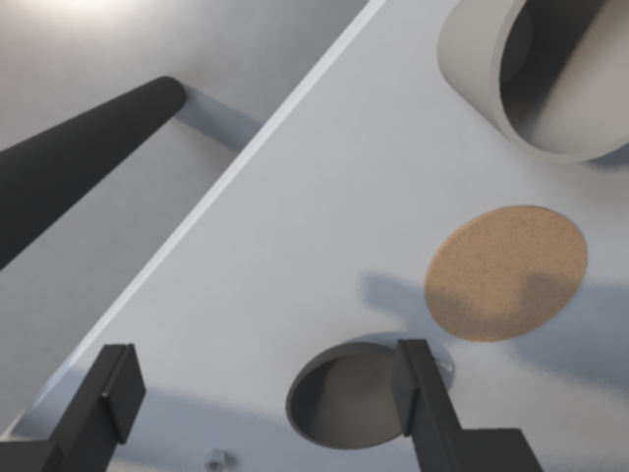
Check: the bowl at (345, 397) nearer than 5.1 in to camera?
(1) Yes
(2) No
2
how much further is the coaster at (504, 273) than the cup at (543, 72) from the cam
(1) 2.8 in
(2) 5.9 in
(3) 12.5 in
1
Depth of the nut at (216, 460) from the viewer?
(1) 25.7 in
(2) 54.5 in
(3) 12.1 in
3
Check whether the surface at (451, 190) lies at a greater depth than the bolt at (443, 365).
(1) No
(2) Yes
1
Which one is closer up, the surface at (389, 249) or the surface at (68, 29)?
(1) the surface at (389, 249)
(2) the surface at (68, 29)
1
